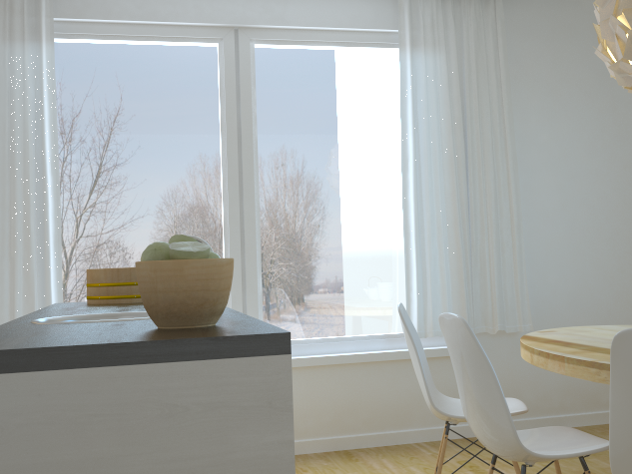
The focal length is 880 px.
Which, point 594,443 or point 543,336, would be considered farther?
point 543,336

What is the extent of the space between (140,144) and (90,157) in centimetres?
28

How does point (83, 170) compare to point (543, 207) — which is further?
point (543, 207)

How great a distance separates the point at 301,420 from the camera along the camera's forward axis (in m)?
5.08

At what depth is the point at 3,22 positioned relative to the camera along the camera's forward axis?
15.7 feet

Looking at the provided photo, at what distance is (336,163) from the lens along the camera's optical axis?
5.27m

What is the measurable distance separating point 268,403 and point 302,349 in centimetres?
356

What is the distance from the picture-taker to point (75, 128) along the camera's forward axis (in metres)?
4.99

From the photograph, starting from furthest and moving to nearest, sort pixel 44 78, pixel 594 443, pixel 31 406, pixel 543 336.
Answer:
pixel 44 78, pixel 543 336, pixel 594 443, pixel 31 406

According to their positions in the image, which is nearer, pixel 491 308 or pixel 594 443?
pixel 594 443

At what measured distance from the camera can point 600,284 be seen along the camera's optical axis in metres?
5.48

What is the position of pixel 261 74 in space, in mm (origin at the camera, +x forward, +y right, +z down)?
(5204, -320, -957)

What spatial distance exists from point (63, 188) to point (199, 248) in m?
3.34

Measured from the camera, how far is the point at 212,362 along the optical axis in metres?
1.59

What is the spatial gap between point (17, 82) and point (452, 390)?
2.99 m

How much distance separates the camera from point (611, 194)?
5.52 metres

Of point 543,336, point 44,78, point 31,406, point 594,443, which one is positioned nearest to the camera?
point 31,406

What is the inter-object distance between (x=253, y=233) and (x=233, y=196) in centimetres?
24

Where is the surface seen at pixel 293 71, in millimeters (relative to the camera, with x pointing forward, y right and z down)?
(5239, -135, -983)

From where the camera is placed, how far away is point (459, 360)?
109 inches

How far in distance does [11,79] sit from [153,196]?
3.14 ft

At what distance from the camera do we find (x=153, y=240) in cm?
505

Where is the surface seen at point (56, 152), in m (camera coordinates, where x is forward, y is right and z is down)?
(4.86, -1.39, -0.46)
